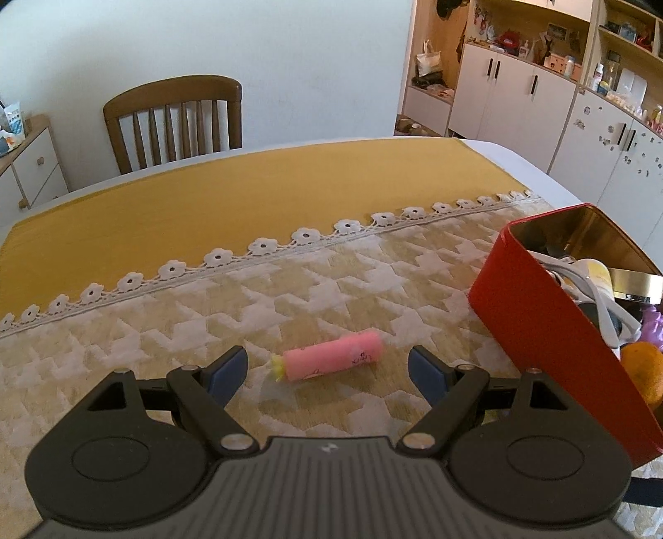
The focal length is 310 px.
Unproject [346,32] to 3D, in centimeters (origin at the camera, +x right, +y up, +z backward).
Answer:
(5.9, 84.5, -83.0)

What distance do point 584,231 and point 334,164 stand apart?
28.9 centimetres

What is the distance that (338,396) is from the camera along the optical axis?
0.156 m

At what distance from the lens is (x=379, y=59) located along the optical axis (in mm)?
954

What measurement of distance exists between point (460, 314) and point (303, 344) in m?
0.109

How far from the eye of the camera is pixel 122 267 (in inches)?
8.13

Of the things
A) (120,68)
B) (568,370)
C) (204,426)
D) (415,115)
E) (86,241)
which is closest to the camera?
(204,426)

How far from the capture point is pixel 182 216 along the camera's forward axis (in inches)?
9.99

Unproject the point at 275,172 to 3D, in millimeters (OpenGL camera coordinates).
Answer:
(-57, 110, -313)

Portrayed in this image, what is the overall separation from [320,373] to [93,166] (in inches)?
42.06

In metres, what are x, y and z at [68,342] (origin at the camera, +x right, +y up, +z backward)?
(-0.180, -0.046, -0.154)

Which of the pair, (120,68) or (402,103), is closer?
(120,68)

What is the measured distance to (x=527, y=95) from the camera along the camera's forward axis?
149.8 cm

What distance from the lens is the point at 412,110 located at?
261.4cm

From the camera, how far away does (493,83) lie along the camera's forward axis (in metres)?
1.700

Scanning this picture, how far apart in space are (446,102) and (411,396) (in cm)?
275.2

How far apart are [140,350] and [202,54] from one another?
941 mm

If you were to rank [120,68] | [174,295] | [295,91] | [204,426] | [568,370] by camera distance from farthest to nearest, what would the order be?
1. [295,91]
2. [120,68]
3. [174,295]
4. [568,370]
5. [204,426]

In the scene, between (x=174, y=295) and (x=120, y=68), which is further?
(x=120, y=68)

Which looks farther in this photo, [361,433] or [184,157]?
[184,157]

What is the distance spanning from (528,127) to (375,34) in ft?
4.611

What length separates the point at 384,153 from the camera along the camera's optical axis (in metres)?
0.369

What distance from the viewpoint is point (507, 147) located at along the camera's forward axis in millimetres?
1839
